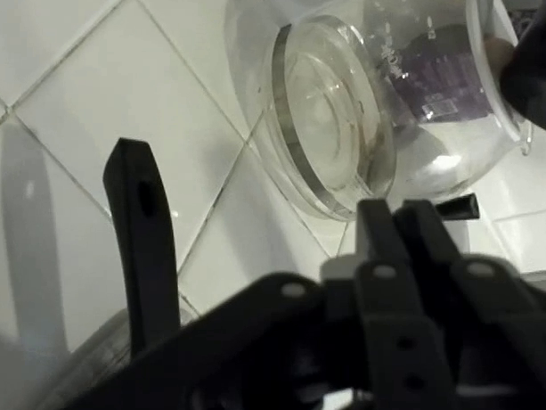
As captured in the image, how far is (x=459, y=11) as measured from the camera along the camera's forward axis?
37.2 cm

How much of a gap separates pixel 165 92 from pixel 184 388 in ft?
0.921

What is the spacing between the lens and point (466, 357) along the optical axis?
0.121 meters

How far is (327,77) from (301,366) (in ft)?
1.271

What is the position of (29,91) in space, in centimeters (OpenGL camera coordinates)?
(-10.8, 5.1, -28.9)

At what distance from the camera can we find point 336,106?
49.4 cm

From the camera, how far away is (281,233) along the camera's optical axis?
0.419 meters

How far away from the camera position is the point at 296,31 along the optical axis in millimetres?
417

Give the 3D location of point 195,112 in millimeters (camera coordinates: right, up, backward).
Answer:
(-45, 54, -376)

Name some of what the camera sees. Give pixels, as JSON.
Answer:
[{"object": "glass kettle", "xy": [433, 78]}]

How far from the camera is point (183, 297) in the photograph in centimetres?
34.0

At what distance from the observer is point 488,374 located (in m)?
0.109

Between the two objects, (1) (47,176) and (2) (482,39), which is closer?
(1) (47,176)

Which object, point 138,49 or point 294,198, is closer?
point 138,49

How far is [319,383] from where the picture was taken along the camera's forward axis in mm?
126

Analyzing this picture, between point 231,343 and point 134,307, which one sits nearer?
point 231,343

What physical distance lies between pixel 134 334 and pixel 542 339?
17.5 centimetres

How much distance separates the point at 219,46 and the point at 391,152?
0.174 m
